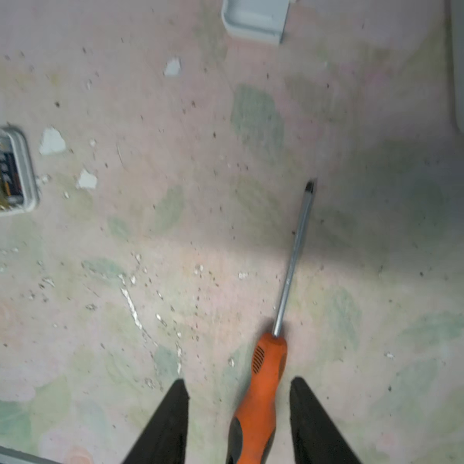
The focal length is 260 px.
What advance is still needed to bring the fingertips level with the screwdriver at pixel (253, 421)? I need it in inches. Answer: 1.6 in
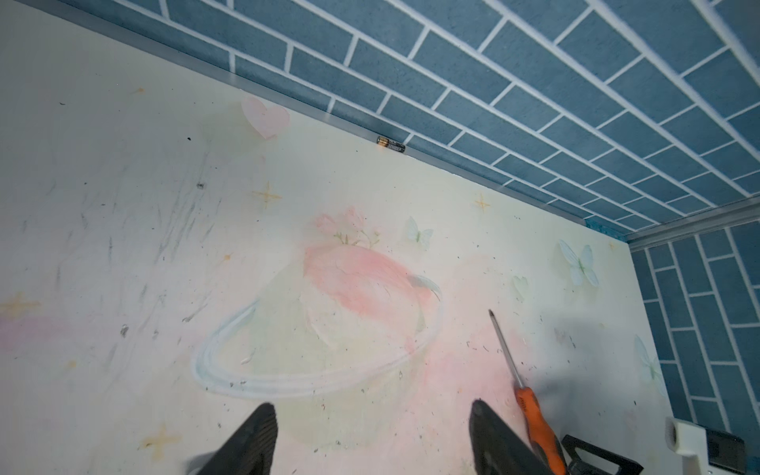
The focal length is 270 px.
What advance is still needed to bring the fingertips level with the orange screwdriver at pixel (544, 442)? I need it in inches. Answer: 5.4 in
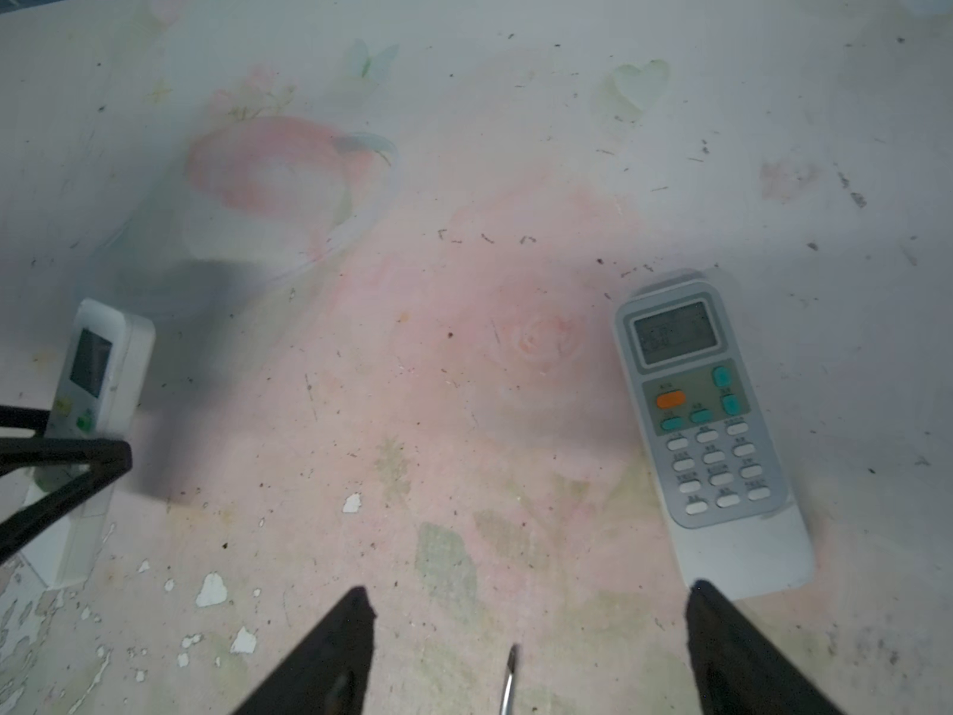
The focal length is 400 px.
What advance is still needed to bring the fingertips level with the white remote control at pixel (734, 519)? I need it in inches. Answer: 2.7 in
